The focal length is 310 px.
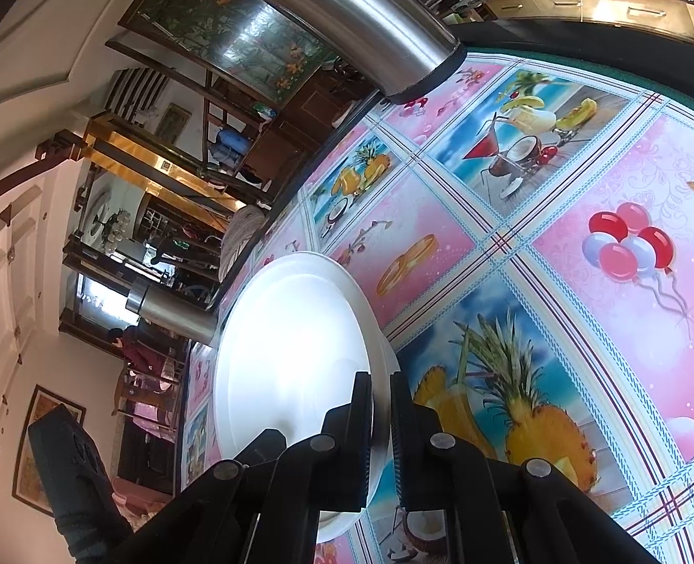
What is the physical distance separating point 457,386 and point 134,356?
3089mm

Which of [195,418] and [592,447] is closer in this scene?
[592,447]

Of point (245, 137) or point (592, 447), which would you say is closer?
point (592, 447)

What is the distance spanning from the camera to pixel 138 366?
227.3 cm

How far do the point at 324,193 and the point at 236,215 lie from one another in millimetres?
1769

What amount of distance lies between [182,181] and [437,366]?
11.239 ft

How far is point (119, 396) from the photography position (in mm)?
1797

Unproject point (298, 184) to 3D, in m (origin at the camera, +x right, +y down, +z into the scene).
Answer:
(-0.082, -0.162, 0.501)

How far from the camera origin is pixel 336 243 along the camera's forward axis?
306 mm

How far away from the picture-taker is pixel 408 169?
0.262 metres

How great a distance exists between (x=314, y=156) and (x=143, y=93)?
17.432ft

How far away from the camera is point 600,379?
86 mm

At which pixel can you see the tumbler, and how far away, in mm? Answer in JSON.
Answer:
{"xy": [170, 314], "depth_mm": 519}

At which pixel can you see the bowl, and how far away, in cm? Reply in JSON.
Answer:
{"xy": [292, 357], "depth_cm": 19.8}

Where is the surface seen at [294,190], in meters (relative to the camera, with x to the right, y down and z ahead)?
(-0.089, -0.153, 0.504)

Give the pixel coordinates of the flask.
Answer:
[348,15]

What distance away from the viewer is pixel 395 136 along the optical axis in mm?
316

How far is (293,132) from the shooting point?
275.6 cm

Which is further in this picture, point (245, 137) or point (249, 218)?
point (245, 137)

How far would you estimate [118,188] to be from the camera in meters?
4.493
